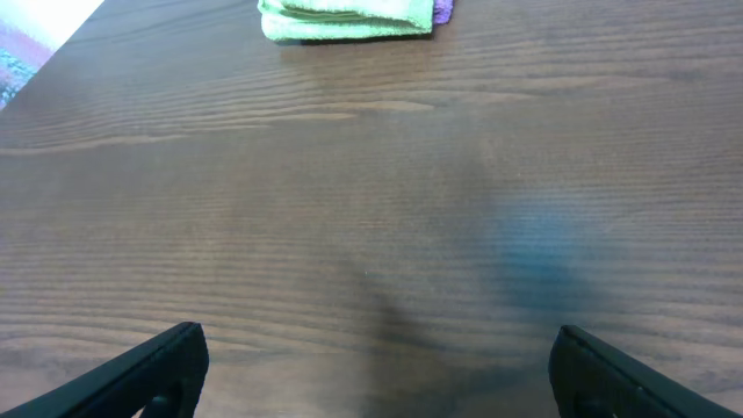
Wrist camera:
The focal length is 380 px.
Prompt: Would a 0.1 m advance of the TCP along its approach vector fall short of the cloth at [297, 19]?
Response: Yes.

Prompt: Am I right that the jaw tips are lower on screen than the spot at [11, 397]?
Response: No.

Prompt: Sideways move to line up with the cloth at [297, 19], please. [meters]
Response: 0.072 m to the left.

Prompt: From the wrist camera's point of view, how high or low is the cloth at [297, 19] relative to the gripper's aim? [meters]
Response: 0.078 m up.

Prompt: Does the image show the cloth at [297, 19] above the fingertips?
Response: Yes.

